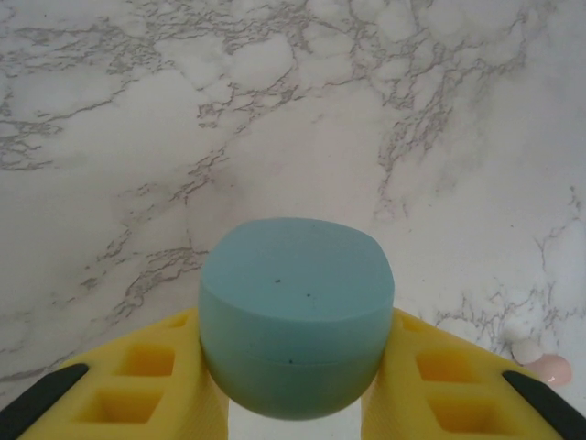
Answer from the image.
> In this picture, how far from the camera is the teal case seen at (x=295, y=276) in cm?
7.1 cm
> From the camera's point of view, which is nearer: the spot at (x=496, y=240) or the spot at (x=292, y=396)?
The spot at (x=292, y=396)
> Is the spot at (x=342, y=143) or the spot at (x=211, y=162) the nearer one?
The spot at (x=211, y=162)
